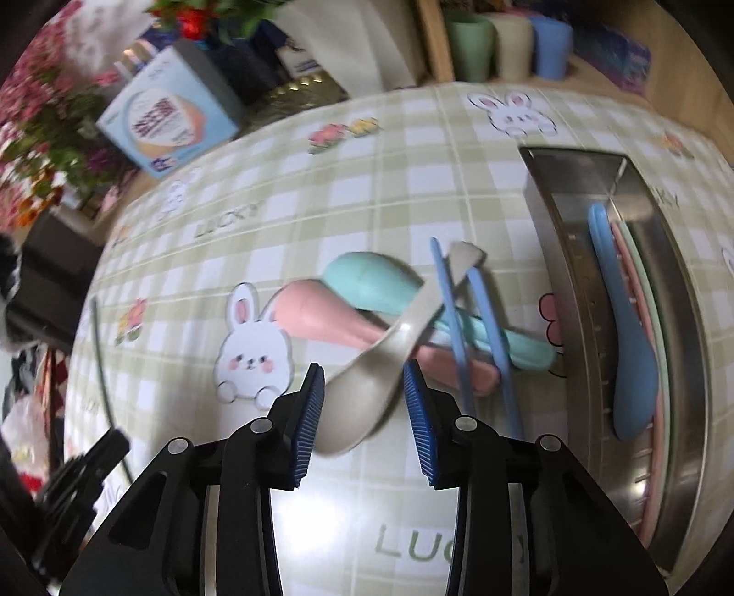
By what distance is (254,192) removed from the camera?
262 mm

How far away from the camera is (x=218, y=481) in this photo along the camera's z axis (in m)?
0.062

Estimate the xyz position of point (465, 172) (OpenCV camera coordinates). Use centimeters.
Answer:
(8.0, -10.2, 19.2)

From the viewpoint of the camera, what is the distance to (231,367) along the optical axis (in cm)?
18.7

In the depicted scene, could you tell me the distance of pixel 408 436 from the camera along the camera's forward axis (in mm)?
137

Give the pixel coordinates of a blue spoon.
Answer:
(629, 366)

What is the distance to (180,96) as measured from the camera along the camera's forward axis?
0.313 m

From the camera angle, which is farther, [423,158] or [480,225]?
[423,158]

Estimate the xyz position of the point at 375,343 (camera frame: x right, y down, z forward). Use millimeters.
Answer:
(7, 20, 147)

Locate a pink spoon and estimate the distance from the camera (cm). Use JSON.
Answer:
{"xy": [321, 315], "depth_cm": 16.2}

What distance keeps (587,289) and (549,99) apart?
248 millimetres

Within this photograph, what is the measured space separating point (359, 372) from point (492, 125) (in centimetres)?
24.6

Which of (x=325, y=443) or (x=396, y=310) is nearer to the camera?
(x=325, y=443)

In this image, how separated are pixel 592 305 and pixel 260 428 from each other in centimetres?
17.9

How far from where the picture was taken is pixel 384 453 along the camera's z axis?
0.449 ft

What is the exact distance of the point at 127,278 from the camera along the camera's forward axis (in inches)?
12.08

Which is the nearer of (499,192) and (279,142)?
(499,192)

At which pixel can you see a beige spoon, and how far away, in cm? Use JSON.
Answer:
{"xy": [363, 403], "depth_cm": 13.8}

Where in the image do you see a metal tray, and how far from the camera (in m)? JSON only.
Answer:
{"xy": [550, 220], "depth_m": 0.118}

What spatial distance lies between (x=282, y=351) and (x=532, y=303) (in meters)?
0.158

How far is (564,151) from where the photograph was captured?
13.0cm

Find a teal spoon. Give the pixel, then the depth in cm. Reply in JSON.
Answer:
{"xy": [367, 280], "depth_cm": 16.2}
